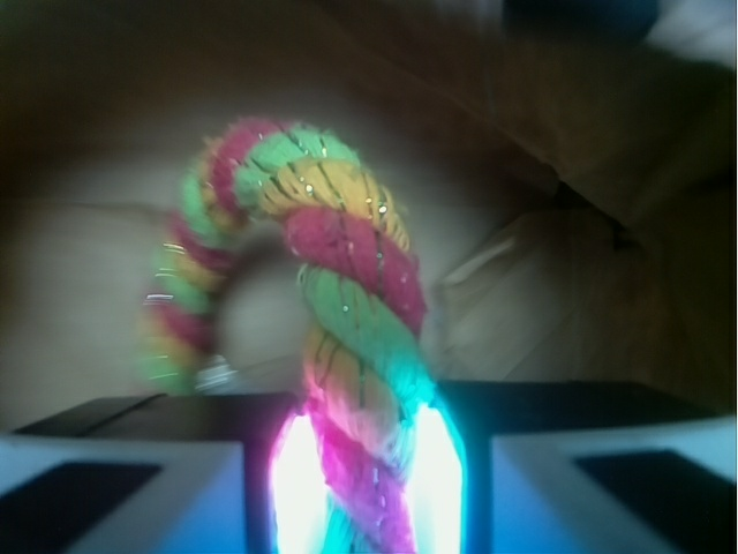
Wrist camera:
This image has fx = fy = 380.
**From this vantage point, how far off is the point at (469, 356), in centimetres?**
15.5

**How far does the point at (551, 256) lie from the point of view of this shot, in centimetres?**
16.2

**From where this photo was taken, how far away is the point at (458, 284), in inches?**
6.1

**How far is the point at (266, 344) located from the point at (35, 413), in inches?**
3.6

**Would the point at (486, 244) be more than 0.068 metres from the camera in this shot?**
yes

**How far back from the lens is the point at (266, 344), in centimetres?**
14.8

